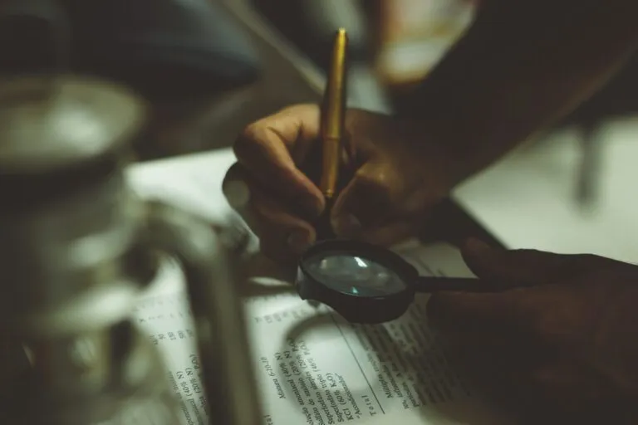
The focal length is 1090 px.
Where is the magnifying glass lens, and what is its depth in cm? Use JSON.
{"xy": [354, 274], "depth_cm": 53.1}
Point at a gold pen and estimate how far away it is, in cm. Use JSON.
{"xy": [333, 116], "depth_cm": 59.1}
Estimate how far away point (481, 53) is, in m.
0.64
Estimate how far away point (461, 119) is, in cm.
63.5
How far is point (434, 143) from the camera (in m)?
0.62
